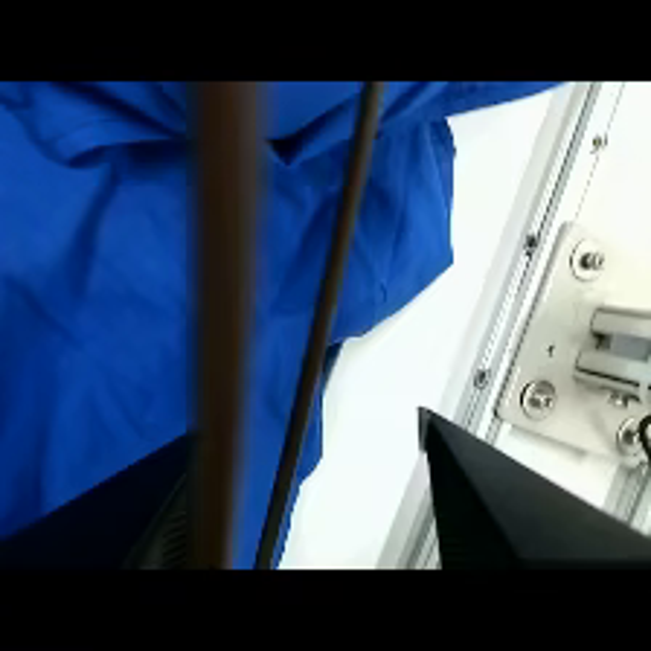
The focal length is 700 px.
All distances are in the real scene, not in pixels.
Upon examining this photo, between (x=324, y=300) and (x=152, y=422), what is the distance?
78 mm

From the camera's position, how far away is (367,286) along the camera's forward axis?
0.855 feet

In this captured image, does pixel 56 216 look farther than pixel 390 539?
No

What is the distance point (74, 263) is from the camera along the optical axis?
23.6 cm

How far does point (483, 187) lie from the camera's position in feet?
1.040

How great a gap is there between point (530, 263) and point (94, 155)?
0.663 ft

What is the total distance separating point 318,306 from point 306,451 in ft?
0.226

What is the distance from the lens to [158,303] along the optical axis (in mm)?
255

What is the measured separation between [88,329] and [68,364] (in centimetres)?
1.5

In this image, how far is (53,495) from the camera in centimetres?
25.5

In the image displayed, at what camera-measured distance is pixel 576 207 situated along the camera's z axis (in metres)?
0.334

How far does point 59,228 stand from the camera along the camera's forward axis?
22.6 cm

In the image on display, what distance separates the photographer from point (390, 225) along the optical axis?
263 millimetres

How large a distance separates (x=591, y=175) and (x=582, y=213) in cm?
1.9

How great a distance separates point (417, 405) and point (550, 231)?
10.3 centimetres

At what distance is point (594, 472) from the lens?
37.6 cm

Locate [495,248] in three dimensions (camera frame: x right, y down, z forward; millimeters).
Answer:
(89, -41, 325)

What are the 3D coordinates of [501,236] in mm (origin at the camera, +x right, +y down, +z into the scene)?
(92, -46, 325)

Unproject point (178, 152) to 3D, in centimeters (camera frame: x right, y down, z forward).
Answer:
(-4.5, -6.6, 25.0)

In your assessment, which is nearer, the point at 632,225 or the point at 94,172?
the point at 94,172
